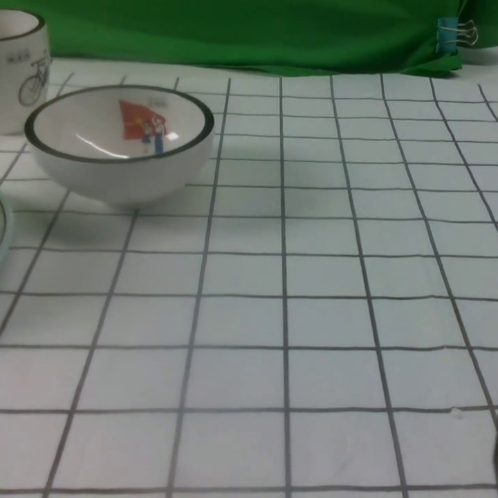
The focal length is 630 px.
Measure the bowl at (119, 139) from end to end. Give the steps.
Real size ≈ 10.5 cm
Edge pixels: (30, 146), (211, 146)
Size in the image = 211 − 30 = 181 px
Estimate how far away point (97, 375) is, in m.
0.298
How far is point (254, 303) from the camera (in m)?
0.356
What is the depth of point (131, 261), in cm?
37.5
